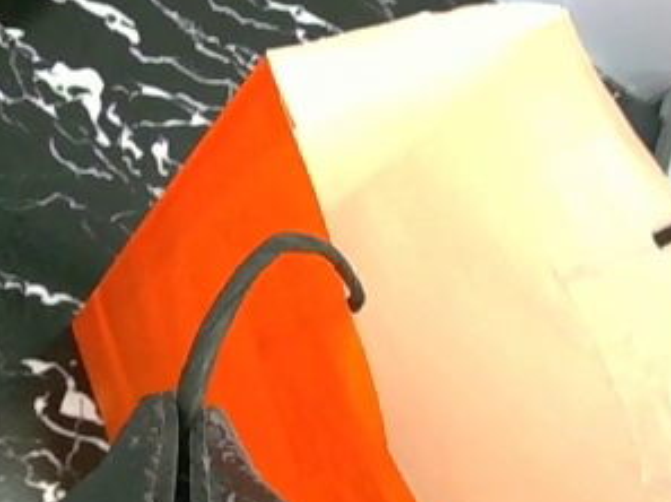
1. What's the as-the-crow-flies distance from the surface at (326, 132) to the surface at (382, 428) (millimeters)? Leave out the unit.
80
2. Please tell me the depth of the surface at (410, 87) as seen from the camera. Report lengths in millimeters. Leave out the unit.
261
3. How far away from the viewer does the surface at (44, 16) sit (millimeters)? Leave out the unit.
510
4. Which has the lower depth value, the surface at (511, 48) or the surface at (326, 132)?
surface at (326, 132)
5. The surface at (301, 87) is how far from the camera (millimeters)? Leave out the unit.
239
6. Guess how far the surface at (669, 1) is from the lens. Report lengths in millimeters. Leave out the unit.
715
7. If I'm looking through this camera, how far away is the surface at (382, 428) (millimeters)? Leave out the unit.
221
8. Measure how far the surface at (669, 1) and the surface at (301, 87) are from each other. Report lengths in millimeters. Leave out the unit.
560
